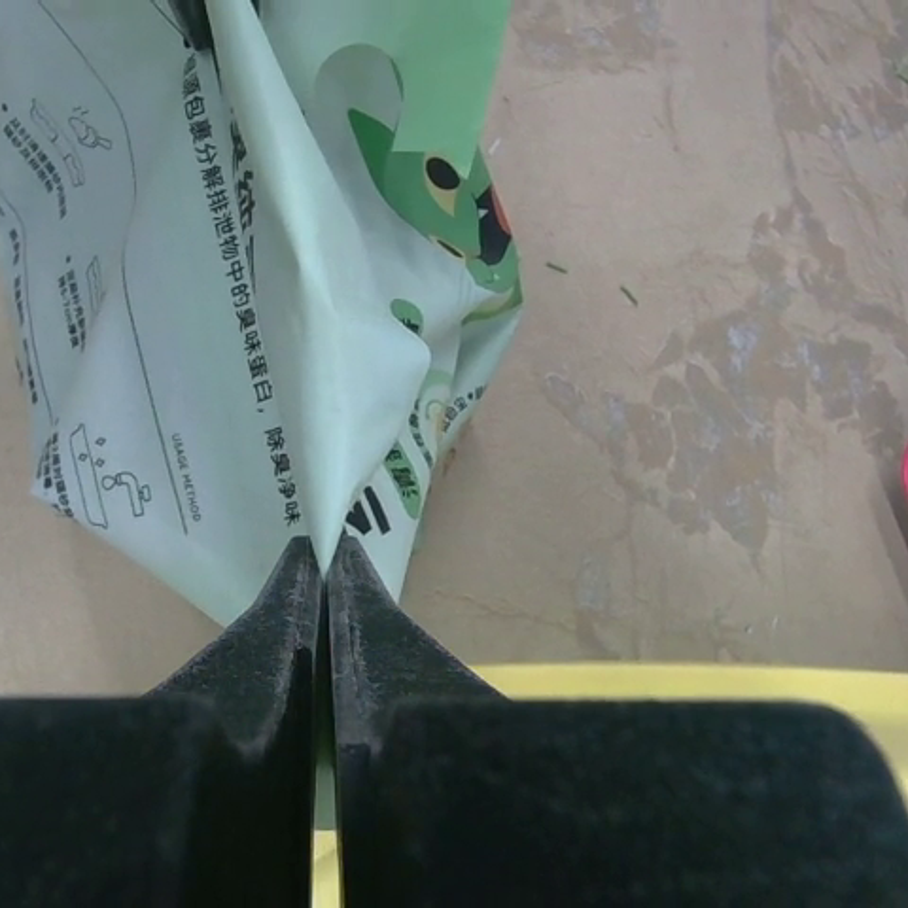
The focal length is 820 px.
Q1. Would the horizontal pixel coordinate of the centre be smaller than that of the pale green printed bag at (235, 284)?
A1. No

Q2. Were the pale green printed bag at (235, 284) exchanged with an item placed at the very middle of the picture, in which direction, right or left, would the item be carried?
A2. Left

